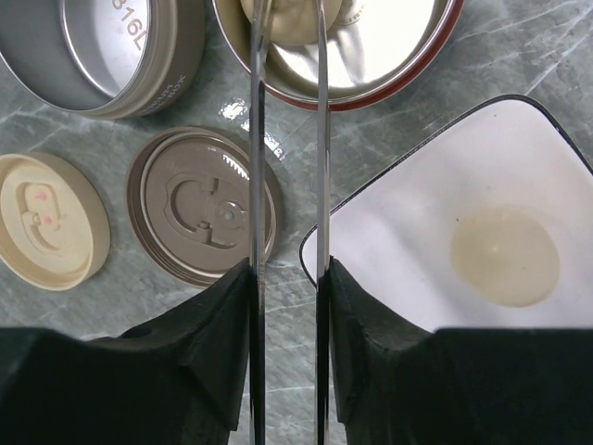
<question>I'd like the distance from the camera to the spot at (89, 241).</question>
<answer>11.7 inches</answer>
<question>Say the depth of the spot at (182, 43).</question>
<answer>7.8 inches</answer>
<question>Q: distance between the spot at (421, 337) and the spot at (89, 241)?</question>
<answer>11.9 inches</answer>
<question>How far is the spot at (421, 337) from me, looking through this camera?</question>
<answer>2.7 inches</answer>
